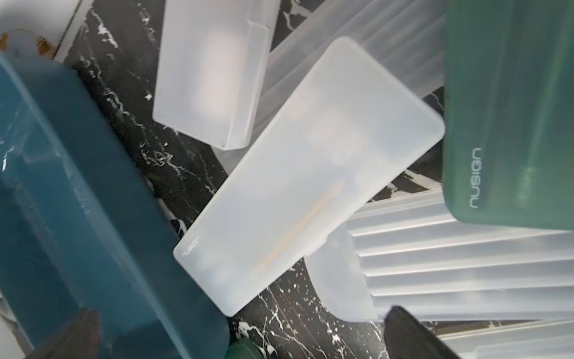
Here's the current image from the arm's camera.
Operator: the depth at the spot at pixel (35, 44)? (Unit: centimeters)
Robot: 27.2cm
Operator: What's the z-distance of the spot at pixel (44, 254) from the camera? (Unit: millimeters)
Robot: 343mm
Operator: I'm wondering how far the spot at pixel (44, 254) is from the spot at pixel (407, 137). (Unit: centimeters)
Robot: 42.5cm
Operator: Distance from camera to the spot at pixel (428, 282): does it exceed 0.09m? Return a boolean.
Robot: True
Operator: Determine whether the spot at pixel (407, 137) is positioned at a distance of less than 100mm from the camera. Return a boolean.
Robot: False
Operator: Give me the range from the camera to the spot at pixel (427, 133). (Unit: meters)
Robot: 0.156m
